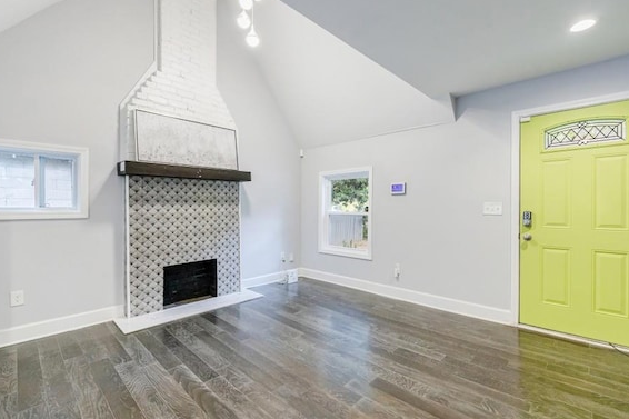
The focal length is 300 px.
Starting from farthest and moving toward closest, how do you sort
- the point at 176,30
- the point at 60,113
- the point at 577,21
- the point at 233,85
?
the point at 233,85, the point at 176,30, the point at 60,113, the point at 577,21

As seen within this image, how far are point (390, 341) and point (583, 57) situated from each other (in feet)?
9.95

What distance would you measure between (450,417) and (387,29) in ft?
8.46

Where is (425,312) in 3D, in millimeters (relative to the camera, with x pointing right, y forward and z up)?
(1323, 3503, -1232)

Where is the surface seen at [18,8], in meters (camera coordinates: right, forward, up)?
(-2.49, 2.62, 1.70)

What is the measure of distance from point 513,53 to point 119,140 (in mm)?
4000

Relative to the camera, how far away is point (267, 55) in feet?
14.6

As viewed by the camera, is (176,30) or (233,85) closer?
(176,30)

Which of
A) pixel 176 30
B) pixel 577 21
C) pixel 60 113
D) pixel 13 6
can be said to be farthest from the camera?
pixel 176 30

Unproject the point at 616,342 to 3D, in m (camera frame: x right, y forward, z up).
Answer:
(2.68, 2.55, -1.18)

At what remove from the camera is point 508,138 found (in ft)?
10.3

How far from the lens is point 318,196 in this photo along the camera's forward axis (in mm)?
5127

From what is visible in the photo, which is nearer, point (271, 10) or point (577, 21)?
point (577, 21)

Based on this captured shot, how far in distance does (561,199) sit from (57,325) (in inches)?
202

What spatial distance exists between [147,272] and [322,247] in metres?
2.60

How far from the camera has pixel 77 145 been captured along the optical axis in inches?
124

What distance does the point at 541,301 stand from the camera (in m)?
2.94

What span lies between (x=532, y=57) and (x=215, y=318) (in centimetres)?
403

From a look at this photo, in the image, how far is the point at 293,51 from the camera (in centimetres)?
412

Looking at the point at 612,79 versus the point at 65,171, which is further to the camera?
the point at 65,171

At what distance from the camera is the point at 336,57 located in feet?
12.4

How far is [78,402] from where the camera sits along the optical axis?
6.48 feet

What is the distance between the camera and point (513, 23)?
6.64 ft
